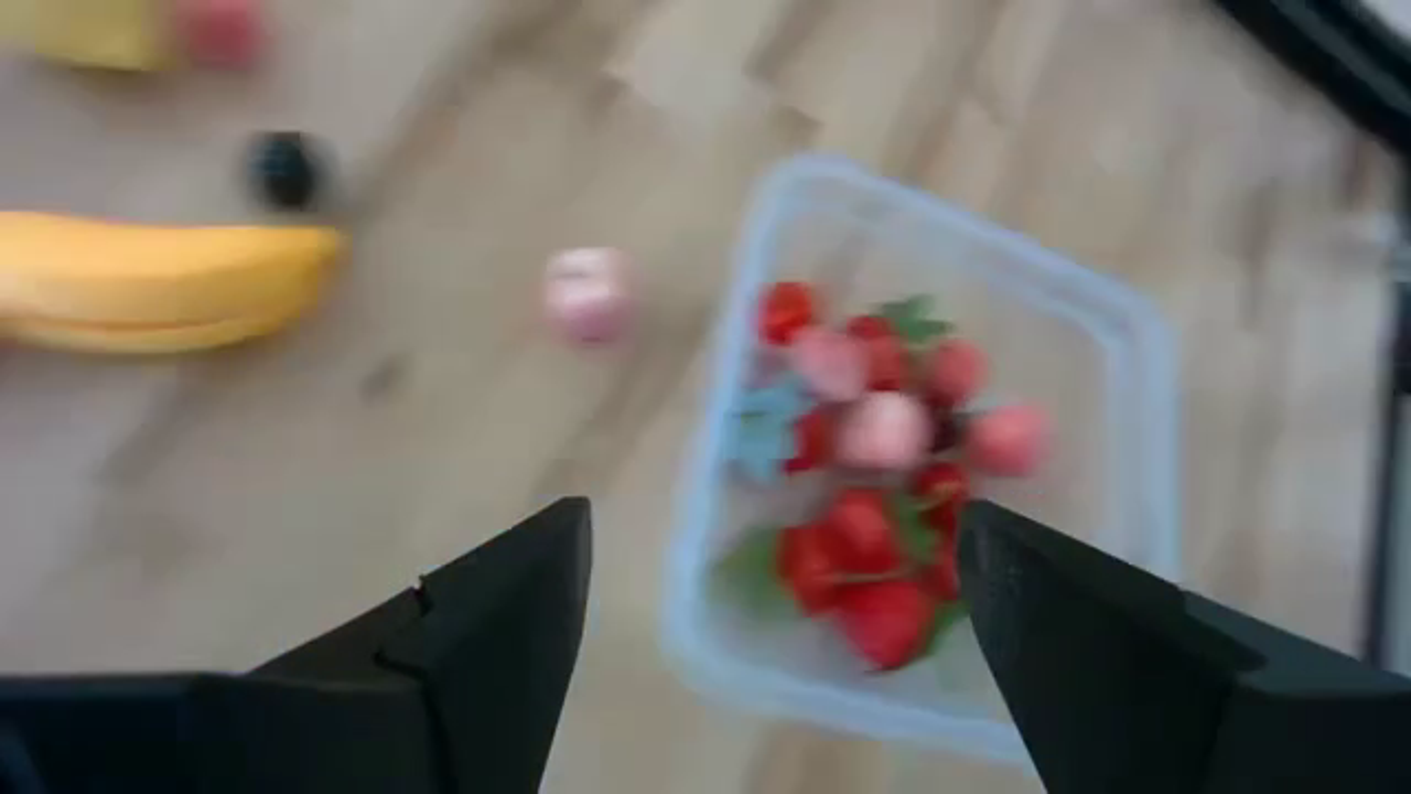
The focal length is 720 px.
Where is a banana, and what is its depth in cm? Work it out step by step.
Pixel: (115, 287)
Endpoints: (164, 352), (170, 229)
Size in the image = √((170 − 164)² + (352 − 229)²) = 123 px
Actual size ≈ 3.5 cm
Distance = focal length × actual size / size in the image = 720 × 3.5 / 123 = 20.5 cm
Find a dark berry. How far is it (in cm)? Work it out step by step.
Pixel: (287, 173)
Endpoints: (287, 133), (287, 208)
Size in the image = 208 − 133 = 75 px
Actual size ≈ 2.3 cm
Distance = focal length × actual size / size in the image = 720 × 2.3 / 75 = 22.1 cm
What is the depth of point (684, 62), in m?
0.307
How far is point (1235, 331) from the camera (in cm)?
38.2
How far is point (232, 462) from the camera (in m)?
0.214
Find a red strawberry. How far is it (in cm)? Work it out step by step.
Pixel: (885, 607)
Endpoints: (856, 585), (920, 649)
Size in the image = √((920 − 856)² + (649 − 585)²) = 91 px
Actual size ≈ 3.1 cm
Distance = focal length × actual size / size in the image = 720 × 3.1 / 91 = 24.5 cm
